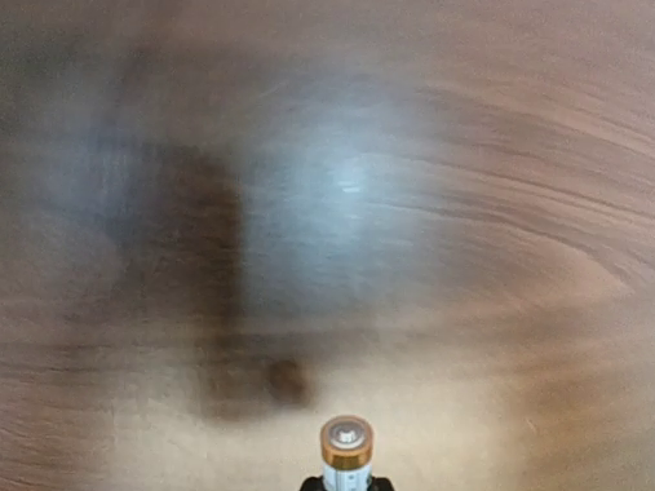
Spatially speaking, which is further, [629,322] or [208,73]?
[629,322]

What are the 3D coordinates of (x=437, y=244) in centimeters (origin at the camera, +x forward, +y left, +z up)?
(12.6, -3.2, 0.0)

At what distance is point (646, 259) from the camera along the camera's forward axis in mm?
138

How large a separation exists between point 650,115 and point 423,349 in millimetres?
129

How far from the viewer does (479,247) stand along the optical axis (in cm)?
12.8

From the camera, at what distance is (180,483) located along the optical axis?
122 millimetres

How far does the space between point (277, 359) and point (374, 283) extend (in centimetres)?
3.6

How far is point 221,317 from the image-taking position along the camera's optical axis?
4.69 inches

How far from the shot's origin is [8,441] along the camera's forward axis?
0.369 feet

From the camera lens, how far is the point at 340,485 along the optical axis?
0.079 metres

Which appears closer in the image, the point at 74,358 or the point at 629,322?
the point at 74,358

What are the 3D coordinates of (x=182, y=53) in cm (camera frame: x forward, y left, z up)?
(11.1, 4.1, 5.5)

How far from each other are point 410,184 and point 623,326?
104 millimetres

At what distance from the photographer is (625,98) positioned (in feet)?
0.430

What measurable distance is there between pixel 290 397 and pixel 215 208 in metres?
0.059

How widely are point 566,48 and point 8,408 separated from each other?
0.227m

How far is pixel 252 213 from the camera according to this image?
0.387 feet

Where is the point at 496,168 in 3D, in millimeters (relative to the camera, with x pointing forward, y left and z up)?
(126, -52, 24)

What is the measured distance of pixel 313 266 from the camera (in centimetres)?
12.1
